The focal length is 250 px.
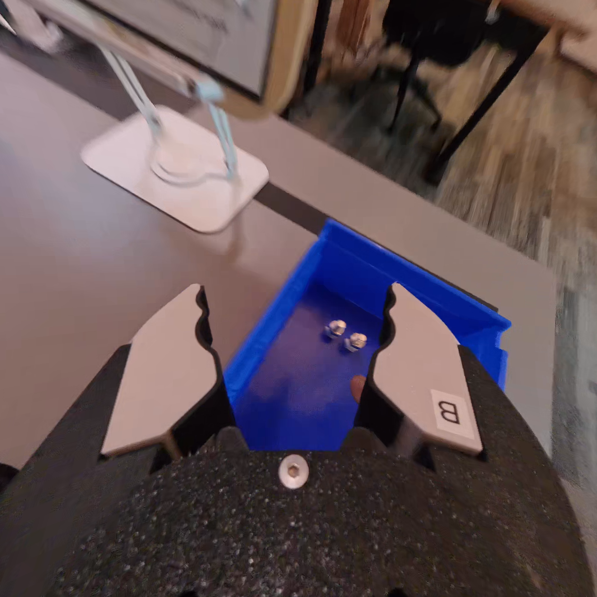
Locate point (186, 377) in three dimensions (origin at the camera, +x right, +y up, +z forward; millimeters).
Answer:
(-33, -23, 73)

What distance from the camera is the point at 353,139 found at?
1599 millimetres

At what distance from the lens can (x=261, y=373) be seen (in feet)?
0.94

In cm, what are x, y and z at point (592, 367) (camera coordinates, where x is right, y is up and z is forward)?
(144.5, -33.7, 123.3)

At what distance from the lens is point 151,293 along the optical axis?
30.1cm

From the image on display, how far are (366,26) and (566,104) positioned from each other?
6.790 ft

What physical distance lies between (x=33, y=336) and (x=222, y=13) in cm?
34.0

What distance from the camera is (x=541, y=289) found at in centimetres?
42.2

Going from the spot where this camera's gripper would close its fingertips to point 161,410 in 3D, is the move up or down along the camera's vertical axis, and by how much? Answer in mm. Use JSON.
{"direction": "down", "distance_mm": 38}

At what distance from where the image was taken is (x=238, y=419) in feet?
0.86

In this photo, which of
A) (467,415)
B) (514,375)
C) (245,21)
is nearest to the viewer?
(467,415)

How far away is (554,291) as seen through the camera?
1.397 feet

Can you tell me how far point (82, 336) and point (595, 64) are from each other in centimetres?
490.6

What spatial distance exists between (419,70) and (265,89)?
109.96 inches

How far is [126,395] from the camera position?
0.224 feet

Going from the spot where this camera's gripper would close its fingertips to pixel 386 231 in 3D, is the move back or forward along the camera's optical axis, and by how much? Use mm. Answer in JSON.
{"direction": "forward", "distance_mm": 265}

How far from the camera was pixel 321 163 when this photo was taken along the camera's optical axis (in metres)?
0.44

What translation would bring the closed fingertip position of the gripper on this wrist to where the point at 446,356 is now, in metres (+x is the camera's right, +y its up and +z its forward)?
(0.050, -0.028, -0.062)

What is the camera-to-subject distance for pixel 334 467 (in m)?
0.05

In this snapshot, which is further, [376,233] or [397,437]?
[376,233]

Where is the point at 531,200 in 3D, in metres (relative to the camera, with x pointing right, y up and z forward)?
(1.554, 0.655, 1.672)

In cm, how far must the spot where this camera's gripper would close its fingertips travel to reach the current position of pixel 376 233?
30.4

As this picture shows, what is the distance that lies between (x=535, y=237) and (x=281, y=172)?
1.86 meters

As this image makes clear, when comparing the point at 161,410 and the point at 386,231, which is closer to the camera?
the point at 161,410

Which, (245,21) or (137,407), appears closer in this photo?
(137,407)

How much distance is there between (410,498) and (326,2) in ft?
6.83

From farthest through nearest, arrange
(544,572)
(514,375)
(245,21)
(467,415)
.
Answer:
(514,375), (245,21), (467,415), (544,572)
